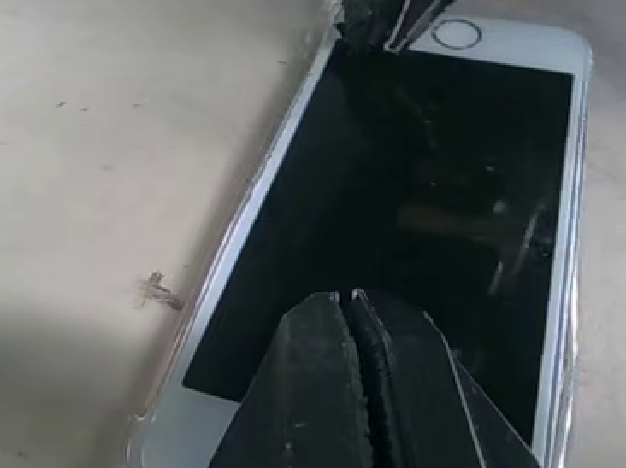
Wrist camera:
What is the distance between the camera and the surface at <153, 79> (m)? 0.137 m
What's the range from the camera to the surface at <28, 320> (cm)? 10.2 cm
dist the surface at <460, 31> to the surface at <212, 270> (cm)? 8.5 cm
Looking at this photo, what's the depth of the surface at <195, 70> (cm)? 14.0 cm
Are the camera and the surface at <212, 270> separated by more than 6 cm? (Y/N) Y
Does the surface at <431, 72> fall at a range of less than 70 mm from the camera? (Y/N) N
